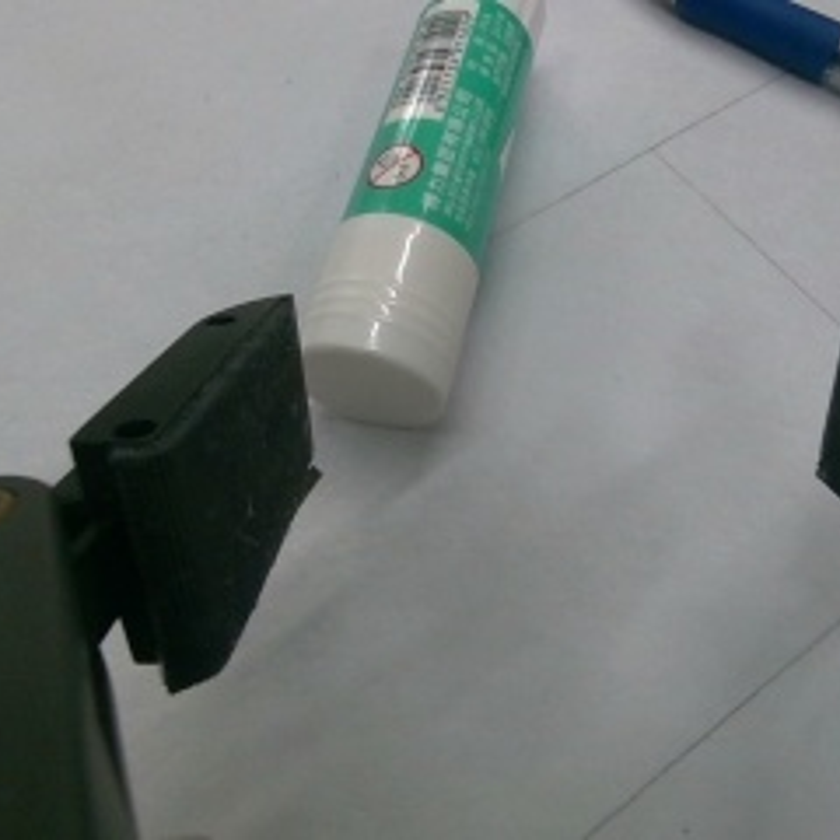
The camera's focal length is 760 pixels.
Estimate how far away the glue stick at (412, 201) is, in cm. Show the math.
Physical size: about 2.3 cm
Edges: (355, 187), (491, 221)
Size in pixels = sqrt((491 - 355)^2 + (221 - 187)^2) = 140 px
Distance from the camera = focal length * physical size / size in pixels = 760 * 2.3 / 140 = 12.5 cm
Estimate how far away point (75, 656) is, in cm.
5.5
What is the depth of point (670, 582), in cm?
12.0
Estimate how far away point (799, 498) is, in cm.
12.6
